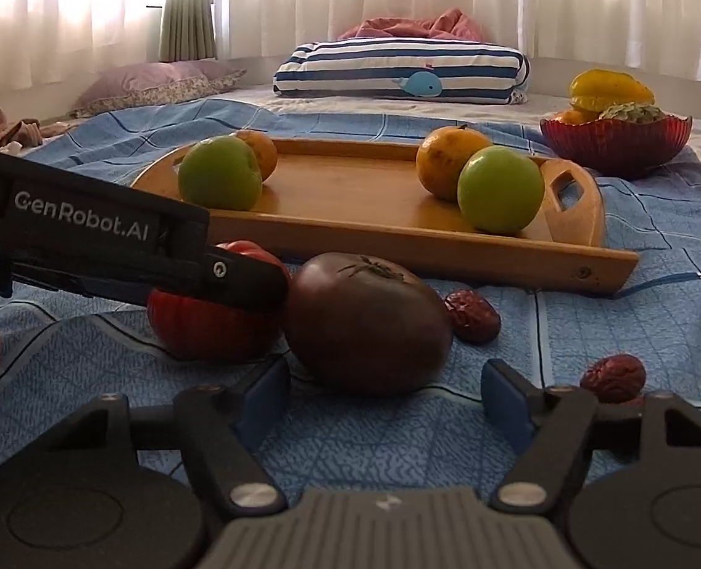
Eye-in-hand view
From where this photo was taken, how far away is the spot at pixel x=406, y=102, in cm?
approximately 105.6 centimetres
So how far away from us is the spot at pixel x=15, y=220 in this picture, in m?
approximately 0.080 metres
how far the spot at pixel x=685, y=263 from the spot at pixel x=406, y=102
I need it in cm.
approximately 93.8 centimetres
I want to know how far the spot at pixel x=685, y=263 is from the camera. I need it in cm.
approximately 22.7 centimetres
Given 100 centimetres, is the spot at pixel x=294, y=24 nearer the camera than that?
no
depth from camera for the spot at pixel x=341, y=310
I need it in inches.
approximately 5.3 inches
